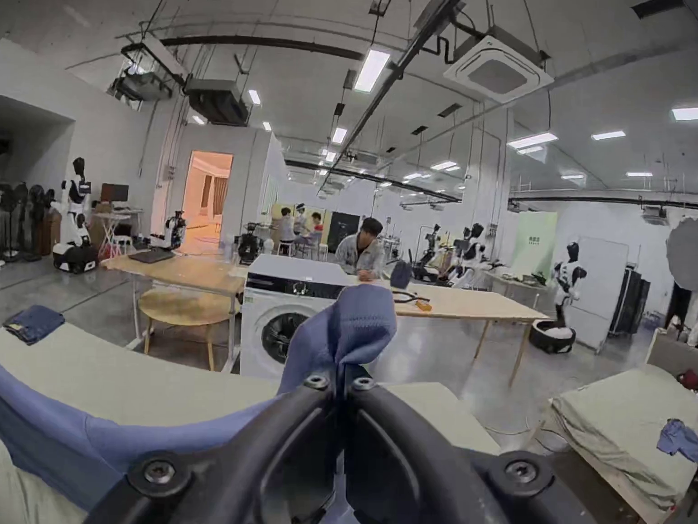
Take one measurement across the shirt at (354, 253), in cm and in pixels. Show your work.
True size ≈ 48.4 cm
Opposite edges: (336, 252), (383, 256)
Apparent size = √((383 - 336)² + (256 - 252)²) = 47 px
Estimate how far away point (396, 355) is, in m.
2.445
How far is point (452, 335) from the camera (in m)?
3.137
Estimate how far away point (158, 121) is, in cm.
442.6
